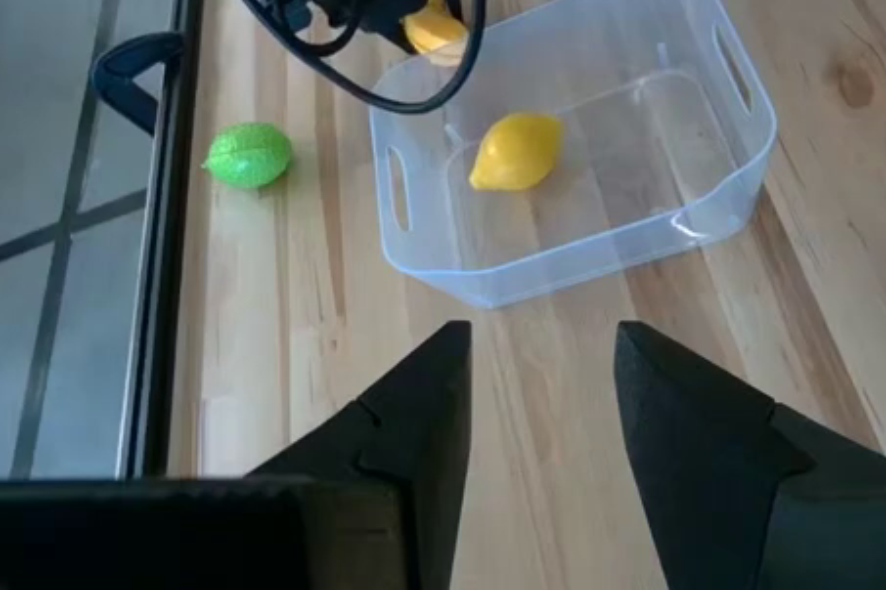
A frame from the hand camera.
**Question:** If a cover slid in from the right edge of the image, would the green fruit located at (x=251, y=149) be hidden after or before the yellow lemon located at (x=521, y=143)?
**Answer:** after

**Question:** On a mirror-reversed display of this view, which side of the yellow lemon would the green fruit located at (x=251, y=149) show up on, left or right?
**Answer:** right

